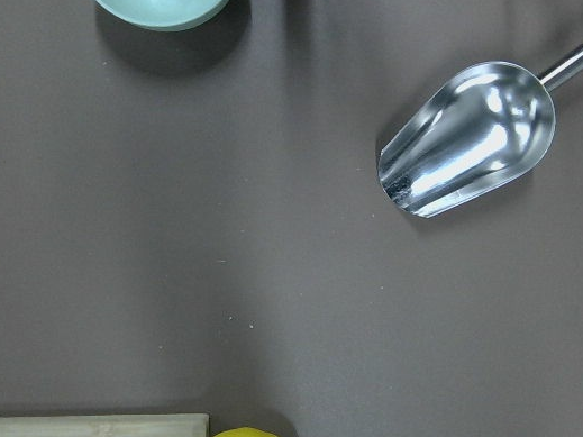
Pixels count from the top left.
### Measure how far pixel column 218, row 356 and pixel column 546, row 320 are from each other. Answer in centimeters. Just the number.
28.7

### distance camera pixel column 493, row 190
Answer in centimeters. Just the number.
44.9

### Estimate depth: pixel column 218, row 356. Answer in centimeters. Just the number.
45.3

